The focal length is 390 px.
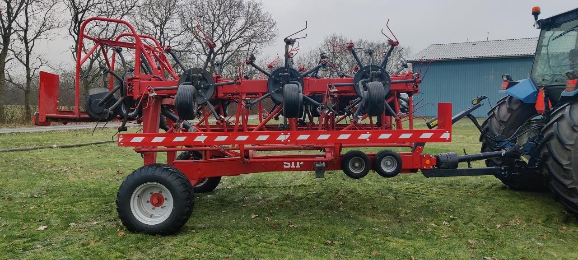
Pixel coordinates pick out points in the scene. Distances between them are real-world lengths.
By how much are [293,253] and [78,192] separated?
387 centimetres

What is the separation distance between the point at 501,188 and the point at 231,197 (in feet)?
13.4

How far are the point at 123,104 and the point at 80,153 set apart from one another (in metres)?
6.00

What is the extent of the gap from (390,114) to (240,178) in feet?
10.1

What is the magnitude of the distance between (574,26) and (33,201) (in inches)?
296

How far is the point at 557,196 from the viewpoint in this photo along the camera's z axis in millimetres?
4254

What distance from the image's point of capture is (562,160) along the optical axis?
13.1 feet

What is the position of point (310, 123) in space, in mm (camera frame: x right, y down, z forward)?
(326, -104, 5816)

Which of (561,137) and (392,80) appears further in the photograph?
(392,80)

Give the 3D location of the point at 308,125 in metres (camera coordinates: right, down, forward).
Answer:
(0.30, -0.07, 5.96)

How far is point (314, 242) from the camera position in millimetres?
3857

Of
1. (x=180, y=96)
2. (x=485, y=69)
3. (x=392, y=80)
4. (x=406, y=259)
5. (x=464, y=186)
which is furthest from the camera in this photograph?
(x=485, y=69)

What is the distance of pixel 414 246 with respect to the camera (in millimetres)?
3775

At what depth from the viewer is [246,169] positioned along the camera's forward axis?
14.8 ft

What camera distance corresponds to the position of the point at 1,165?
7.86 metres

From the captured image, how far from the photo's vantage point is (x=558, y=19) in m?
5.30

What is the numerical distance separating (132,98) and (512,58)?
26095 mm

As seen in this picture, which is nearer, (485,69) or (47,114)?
(47,114)

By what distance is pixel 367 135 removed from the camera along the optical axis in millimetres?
4008

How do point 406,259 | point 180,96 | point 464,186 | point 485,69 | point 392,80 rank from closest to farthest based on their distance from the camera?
1. point 406,259
2. point 180,96
3. point 392,80
4. point 464,186
5. point 485,69

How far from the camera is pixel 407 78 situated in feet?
16.2

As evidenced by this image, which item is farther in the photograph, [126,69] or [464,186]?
[464,186]

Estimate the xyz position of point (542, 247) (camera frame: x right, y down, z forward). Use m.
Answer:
(2.43, 1.13, 3.74)
